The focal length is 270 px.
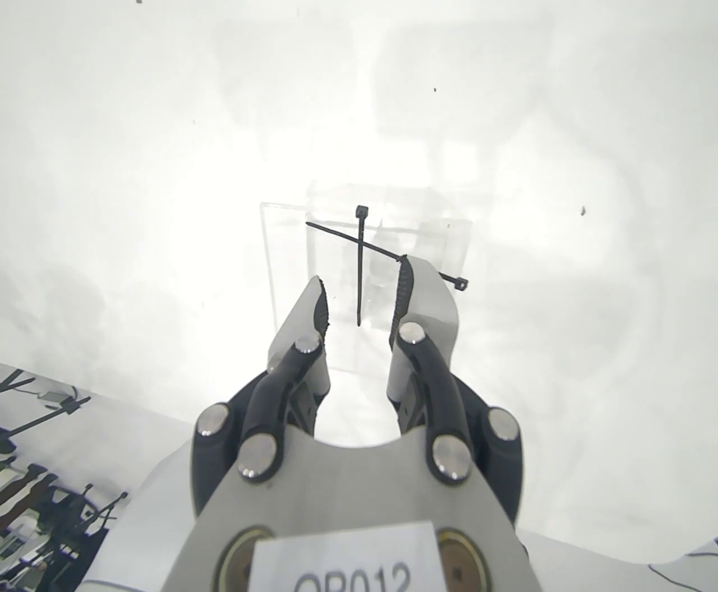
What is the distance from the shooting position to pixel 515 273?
144 mm

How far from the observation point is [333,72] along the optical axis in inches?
4.73

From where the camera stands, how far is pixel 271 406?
0.07 metres

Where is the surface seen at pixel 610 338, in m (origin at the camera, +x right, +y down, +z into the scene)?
(0.144, 0.033, 0.148)

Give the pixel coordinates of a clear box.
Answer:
(280, 269)

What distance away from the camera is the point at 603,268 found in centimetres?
13.3

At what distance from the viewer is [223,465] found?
60 millimetres

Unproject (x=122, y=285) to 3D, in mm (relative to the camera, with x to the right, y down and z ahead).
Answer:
(-212, 3, 218)

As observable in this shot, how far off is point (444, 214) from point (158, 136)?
7.03 inches

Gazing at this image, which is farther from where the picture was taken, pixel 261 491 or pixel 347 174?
pixel 347 174

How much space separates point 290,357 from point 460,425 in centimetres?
5.2

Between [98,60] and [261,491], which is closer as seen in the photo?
[261,491]

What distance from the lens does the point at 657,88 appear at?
0.327 ft

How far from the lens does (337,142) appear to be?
133mm

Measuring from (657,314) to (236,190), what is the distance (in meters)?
0.25

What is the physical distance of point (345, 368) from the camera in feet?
0.67

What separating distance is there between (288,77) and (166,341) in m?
0.24

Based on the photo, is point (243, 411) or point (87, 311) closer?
point (243, 411)
